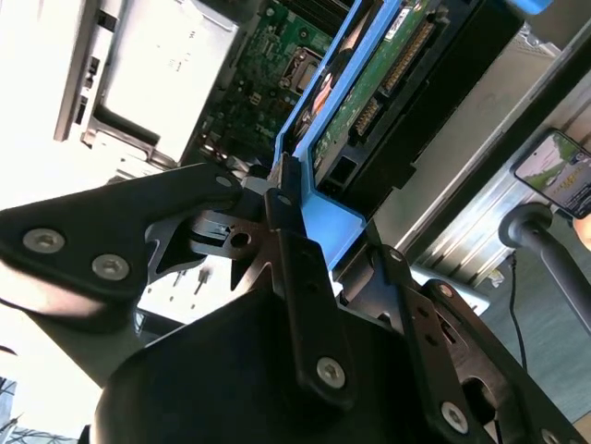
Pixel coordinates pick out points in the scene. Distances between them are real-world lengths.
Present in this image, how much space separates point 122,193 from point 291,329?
5.0 centimetres

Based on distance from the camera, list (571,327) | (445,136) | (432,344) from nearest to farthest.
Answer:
(432,344) → (445,136) → (571,327)

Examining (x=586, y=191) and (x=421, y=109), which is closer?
(x=421, y=109)

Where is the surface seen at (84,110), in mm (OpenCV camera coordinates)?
(-175, -91, 301)

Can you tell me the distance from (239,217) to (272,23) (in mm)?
368

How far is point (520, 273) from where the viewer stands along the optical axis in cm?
170.6

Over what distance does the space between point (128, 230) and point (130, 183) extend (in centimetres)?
1.7

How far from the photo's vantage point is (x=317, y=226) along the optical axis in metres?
0.130

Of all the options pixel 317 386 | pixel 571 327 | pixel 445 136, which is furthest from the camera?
pixel 571 327

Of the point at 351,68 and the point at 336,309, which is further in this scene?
the point at 351,68

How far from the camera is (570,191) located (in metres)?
0.529

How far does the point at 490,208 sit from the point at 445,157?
8.49 inches

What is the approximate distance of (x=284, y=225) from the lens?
0.345ft

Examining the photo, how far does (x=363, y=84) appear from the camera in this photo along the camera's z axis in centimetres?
13.0

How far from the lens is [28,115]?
0.986 feet

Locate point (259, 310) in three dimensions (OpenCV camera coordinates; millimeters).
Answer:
(-7, 19, 77)

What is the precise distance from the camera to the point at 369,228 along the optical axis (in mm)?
139

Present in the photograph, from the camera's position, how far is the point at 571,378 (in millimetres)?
2142

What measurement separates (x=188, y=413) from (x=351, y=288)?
3.33 inches

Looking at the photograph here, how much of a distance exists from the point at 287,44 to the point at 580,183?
1.504 feet

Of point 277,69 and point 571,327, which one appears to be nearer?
point 277,69

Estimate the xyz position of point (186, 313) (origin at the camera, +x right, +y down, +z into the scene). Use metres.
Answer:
(-0.194, 0.168, 0.658)

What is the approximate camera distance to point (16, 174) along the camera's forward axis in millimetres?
336
